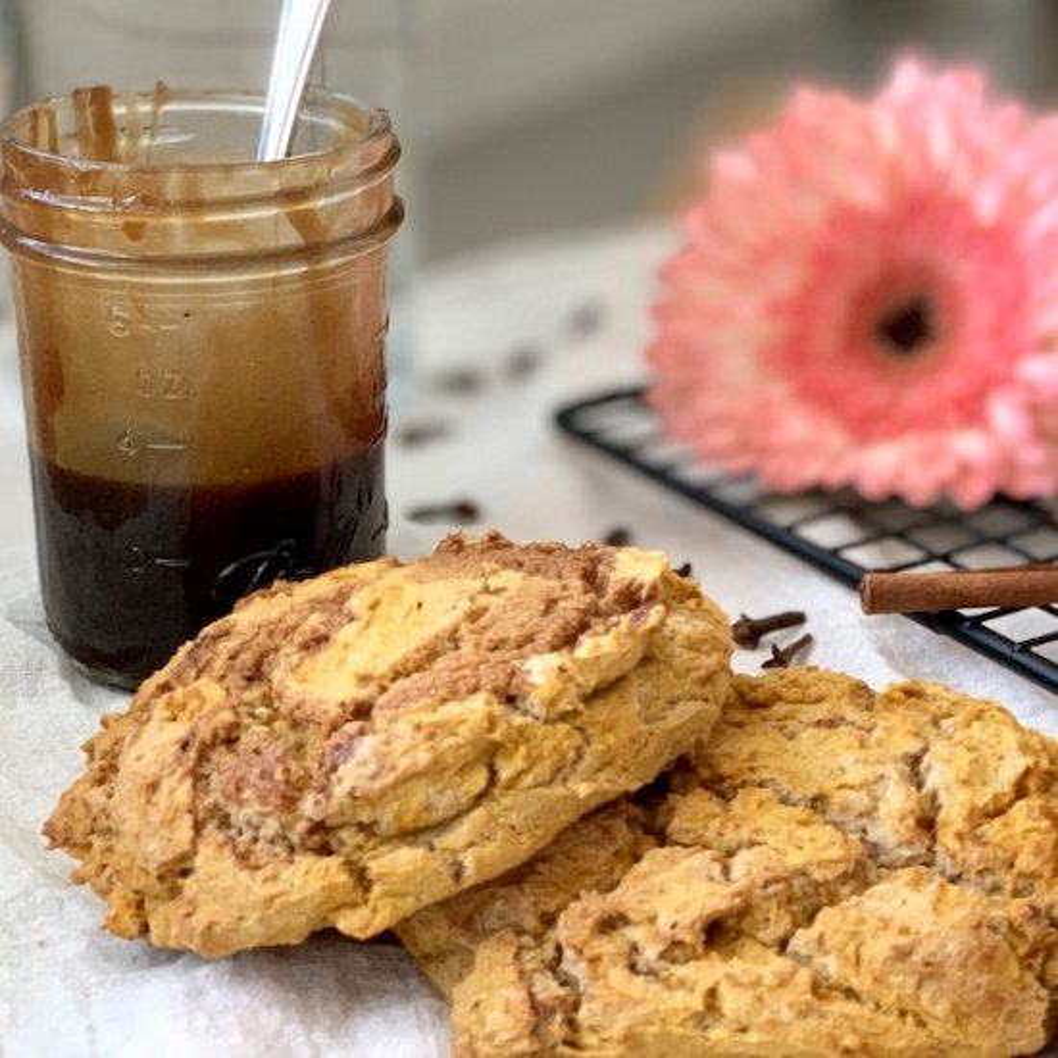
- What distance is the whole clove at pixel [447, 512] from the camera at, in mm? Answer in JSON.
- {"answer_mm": 551}
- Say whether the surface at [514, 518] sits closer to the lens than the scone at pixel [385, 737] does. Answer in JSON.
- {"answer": false}
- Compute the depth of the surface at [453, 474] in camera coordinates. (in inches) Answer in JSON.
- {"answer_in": 22.8}
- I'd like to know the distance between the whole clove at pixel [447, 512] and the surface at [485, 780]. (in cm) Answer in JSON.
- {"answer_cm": 19.5}
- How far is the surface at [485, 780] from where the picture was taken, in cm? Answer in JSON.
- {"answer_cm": 36.0}
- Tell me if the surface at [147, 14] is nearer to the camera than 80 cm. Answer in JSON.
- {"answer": true}
